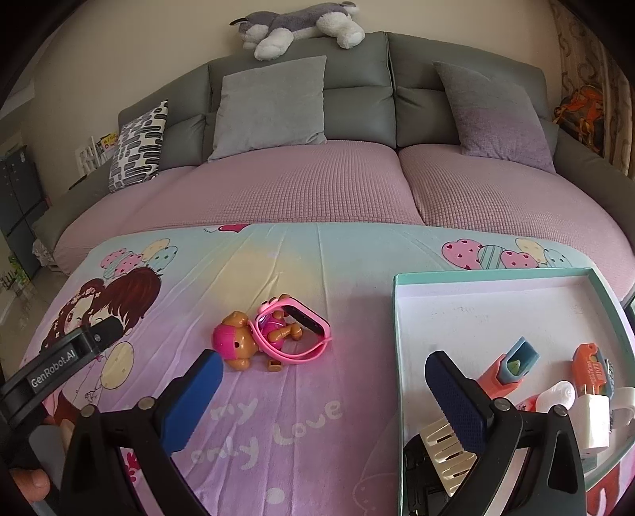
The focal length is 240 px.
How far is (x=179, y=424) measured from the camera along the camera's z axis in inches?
2.55

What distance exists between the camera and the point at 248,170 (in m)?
0.549

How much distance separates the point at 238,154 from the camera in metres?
0.675

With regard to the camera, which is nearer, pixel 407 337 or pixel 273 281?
pixel 407 337

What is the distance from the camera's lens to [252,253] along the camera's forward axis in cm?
30.2

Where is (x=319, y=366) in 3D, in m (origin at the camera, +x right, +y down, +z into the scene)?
(-0.002, 0.070, 0.190)

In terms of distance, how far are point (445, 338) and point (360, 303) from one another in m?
0.087

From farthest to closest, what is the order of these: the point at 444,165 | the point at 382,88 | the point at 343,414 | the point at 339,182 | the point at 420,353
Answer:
the point at 382,88 → the point at 444,165 → the point at 339,182 → the point at 420,353 → the point at 343,414

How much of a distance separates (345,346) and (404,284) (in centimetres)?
7.7

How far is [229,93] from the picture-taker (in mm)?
640

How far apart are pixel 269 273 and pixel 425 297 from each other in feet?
0.553

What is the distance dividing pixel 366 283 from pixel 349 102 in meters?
0.766

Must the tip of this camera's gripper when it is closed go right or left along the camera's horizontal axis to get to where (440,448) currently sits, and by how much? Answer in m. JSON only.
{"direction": "right", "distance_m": 0.065}

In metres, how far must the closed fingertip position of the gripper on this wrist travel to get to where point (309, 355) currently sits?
0.062

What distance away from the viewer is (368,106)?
2.247ft

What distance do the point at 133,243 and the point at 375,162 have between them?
0.572m

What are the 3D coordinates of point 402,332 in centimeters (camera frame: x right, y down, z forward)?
(7.0, 4.5, 20.0)

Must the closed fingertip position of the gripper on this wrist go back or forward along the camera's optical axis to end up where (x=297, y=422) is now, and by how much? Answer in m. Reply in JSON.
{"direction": "forward", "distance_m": 0.030}

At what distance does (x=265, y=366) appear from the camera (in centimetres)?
19.5

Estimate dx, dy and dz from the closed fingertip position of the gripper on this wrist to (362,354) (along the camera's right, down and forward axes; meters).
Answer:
(0.032, 0.024, 0.064)

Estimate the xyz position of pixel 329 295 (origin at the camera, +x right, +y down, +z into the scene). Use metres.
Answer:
(0.008, 0.014, 0.242)

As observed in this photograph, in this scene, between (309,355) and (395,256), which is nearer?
(309,355)

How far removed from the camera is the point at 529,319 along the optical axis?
0.582 feet

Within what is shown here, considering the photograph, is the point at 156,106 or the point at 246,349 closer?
the point at 246,349

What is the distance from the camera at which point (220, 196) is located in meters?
0.466

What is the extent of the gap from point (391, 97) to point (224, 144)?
620 mm

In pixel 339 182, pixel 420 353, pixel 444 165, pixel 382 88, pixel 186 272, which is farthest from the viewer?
pixel 382 88
